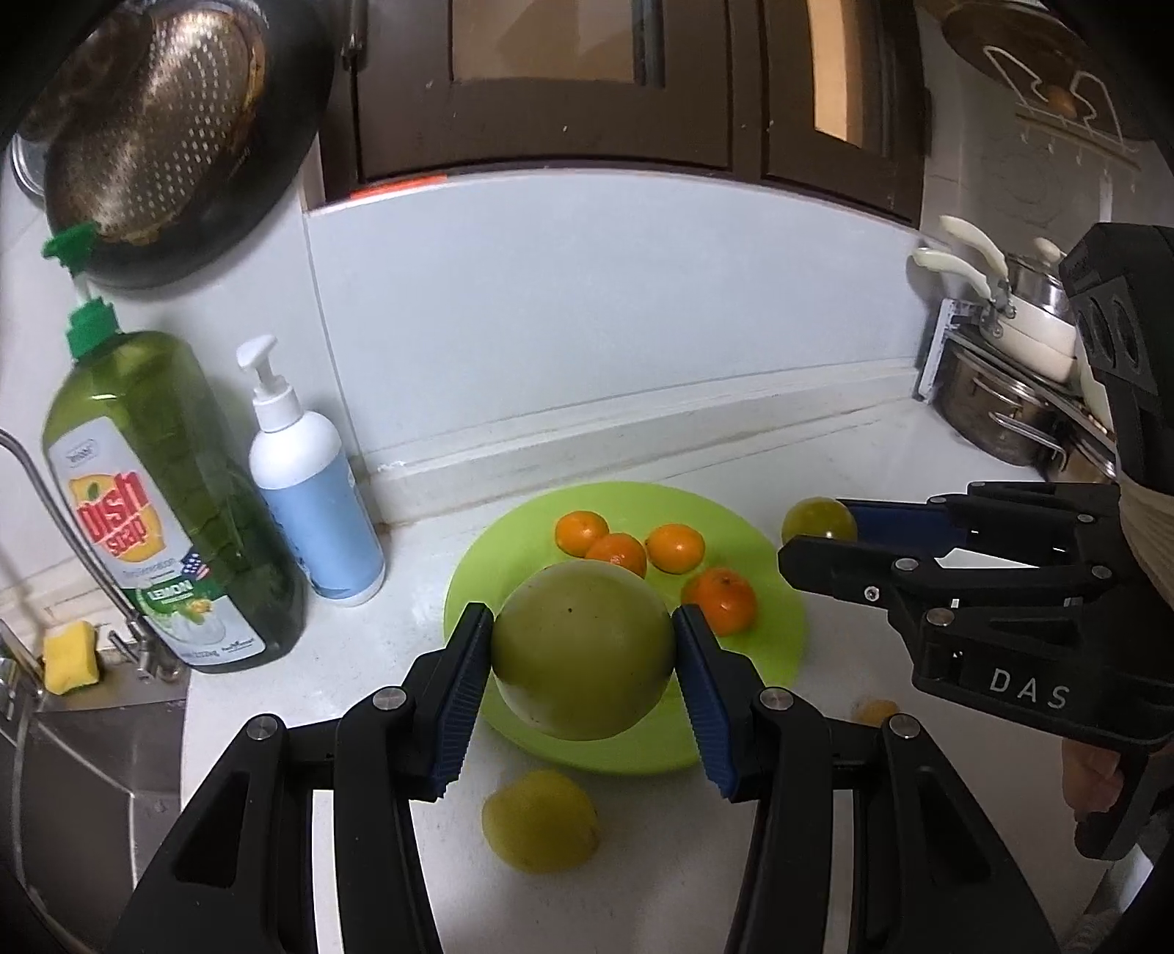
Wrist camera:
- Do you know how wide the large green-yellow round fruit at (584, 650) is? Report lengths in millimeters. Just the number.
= 44
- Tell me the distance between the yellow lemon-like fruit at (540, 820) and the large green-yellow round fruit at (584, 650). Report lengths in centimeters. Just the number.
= 10.7
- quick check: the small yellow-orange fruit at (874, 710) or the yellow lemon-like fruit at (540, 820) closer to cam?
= yellow lemon-like fruit
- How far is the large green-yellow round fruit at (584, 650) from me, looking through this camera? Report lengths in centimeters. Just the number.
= 9.5
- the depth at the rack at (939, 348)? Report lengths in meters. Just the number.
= 0.462
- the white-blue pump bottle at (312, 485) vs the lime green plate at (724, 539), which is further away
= lime green plate
